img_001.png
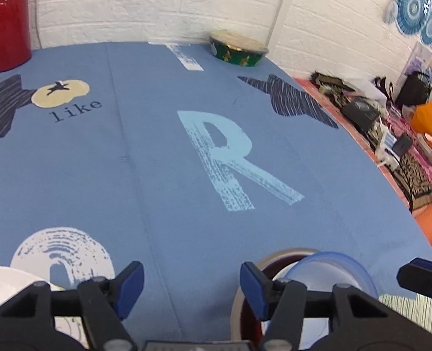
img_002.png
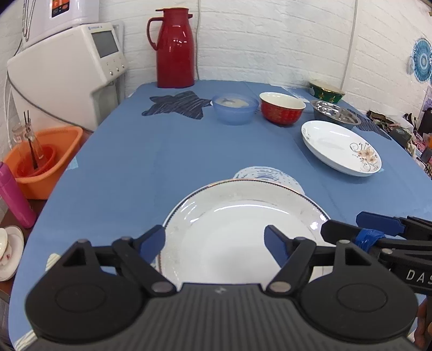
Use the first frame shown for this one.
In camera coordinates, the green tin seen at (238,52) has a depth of 0.62m.
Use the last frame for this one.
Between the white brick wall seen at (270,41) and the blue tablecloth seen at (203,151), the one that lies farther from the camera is the white brick wall.
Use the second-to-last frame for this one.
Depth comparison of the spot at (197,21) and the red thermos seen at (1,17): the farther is the spot at (197,21).
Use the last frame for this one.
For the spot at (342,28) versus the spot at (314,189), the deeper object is the spot at (342,28).
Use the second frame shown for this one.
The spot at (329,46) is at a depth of 0.65m.
